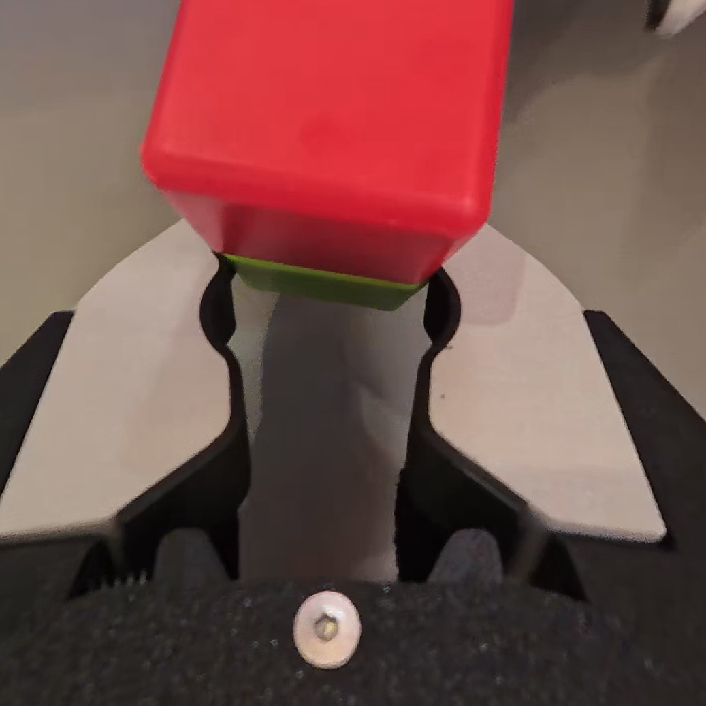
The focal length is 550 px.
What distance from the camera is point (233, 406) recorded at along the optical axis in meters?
0.08

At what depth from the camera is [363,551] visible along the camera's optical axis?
0.17 m

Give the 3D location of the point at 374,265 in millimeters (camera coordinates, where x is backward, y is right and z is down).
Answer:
(-84, 3, -15)

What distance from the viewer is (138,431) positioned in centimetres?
7.4

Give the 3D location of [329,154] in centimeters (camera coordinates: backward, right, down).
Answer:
(-5.9, -0.3, -2.3)

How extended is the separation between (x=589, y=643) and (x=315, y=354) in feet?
0.42

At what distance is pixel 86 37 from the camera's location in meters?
0.19

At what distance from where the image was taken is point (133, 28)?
0.19 metres

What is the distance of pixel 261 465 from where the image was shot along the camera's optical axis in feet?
0.56

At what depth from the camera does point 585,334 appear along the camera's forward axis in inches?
3.51

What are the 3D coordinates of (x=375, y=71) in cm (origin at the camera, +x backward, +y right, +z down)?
(-6.0, 0.3, -3.4)

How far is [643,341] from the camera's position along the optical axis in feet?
0.61

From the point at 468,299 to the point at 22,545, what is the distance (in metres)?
0.07

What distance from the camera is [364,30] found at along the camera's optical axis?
6.0 centimetres
